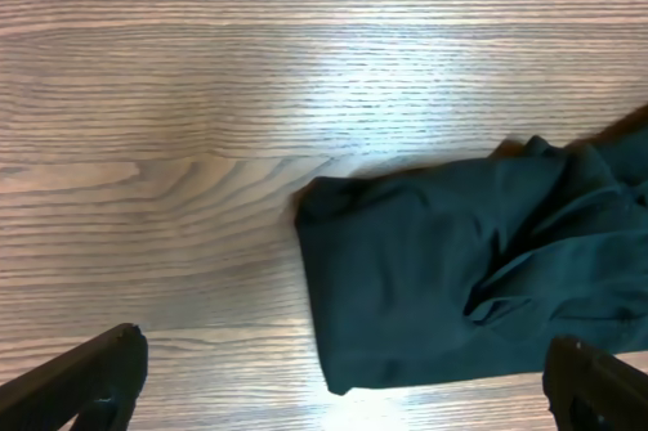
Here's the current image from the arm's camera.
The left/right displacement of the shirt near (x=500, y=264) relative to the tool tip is 11.3 centimetres to the right.
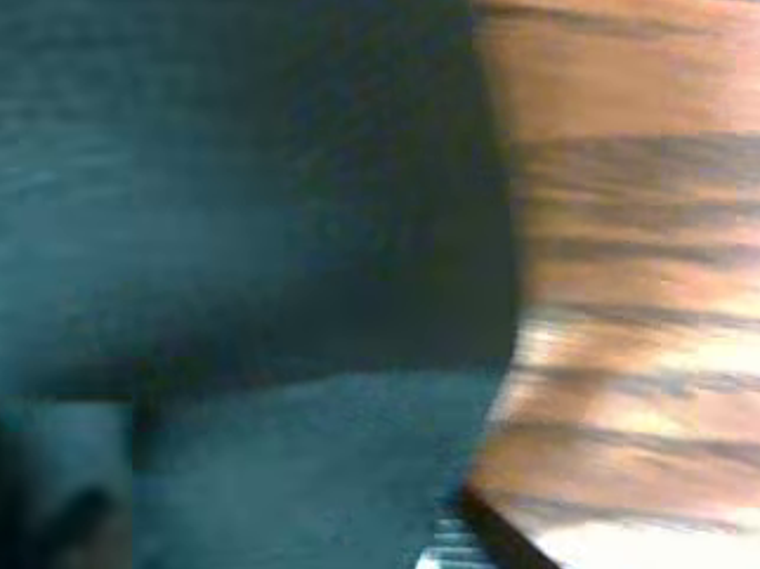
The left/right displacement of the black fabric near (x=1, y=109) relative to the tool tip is 2.4 centimetres to the left.
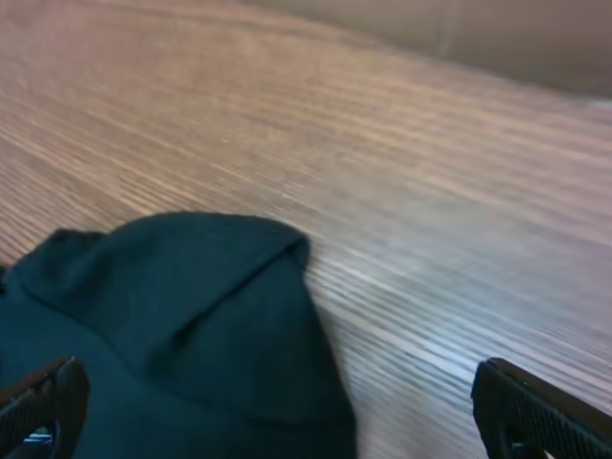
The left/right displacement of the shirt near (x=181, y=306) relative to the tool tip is 4.7 centimetres to the left.
